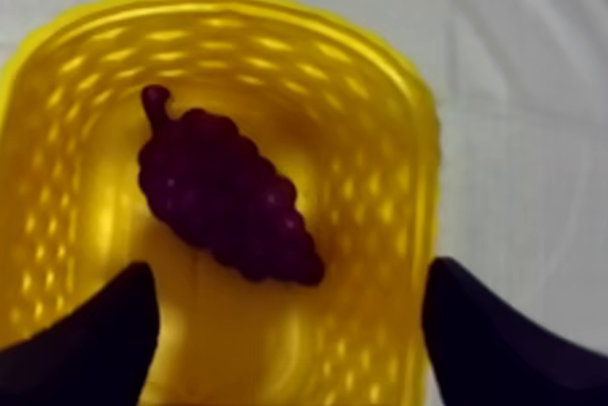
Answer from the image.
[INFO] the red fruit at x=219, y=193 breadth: 6cm
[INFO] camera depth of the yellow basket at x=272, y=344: 28cm
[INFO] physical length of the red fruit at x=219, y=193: 12cm
